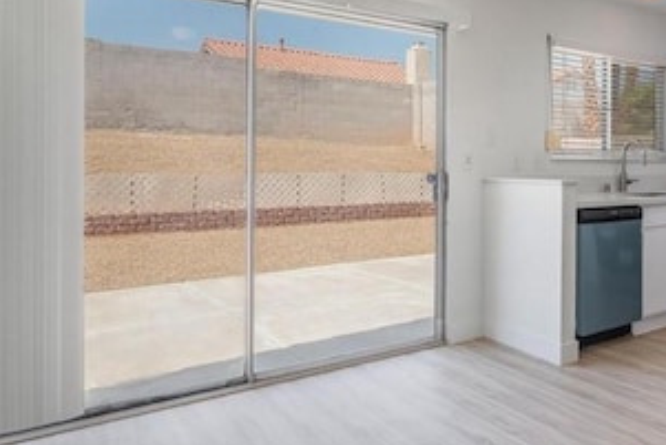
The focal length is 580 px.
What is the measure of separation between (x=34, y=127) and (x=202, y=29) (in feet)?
2.92

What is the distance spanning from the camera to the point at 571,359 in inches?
129

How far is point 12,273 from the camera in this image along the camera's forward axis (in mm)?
2772

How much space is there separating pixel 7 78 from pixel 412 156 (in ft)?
6.88

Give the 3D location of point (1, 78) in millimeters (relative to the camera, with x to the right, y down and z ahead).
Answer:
(-1309, -610, 2672)

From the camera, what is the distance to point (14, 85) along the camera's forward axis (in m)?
2.69

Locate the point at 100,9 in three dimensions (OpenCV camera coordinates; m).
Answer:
(-1.04, -1.01, 2.93)

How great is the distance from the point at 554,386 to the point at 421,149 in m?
1.64

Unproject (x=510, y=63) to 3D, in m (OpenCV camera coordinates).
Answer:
(1.26, -1.13, 3.83)

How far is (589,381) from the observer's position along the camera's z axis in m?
2.97

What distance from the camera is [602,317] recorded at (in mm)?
3460

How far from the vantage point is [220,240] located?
3253mm

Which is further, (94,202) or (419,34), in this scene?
(419,34)

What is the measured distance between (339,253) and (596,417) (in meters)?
1.79

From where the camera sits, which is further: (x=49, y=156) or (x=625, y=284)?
(x=625, y=284)

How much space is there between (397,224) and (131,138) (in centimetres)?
161

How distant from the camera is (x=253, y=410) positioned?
297 centimetres

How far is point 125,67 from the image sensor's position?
2.98m

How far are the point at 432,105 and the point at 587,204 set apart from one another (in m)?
1.18

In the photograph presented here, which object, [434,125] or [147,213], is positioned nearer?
[147,213]

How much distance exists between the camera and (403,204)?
147 inches
